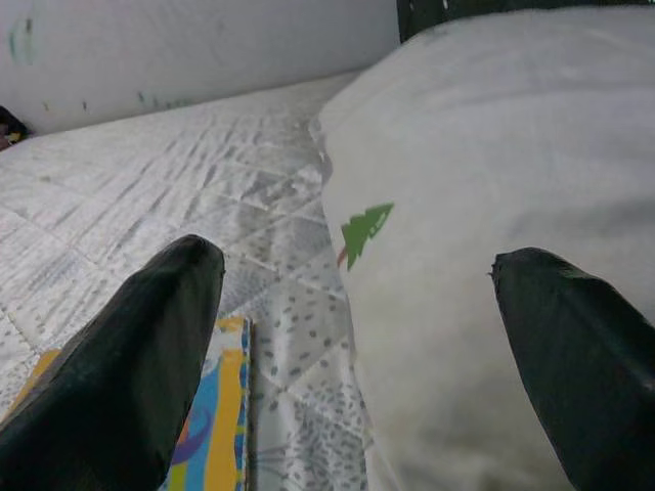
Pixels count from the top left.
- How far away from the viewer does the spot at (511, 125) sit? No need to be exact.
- about 21 cm
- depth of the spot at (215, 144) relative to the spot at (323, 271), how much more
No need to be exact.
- about 47 cm
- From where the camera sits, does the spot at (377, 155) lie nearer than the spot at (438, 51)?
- yes
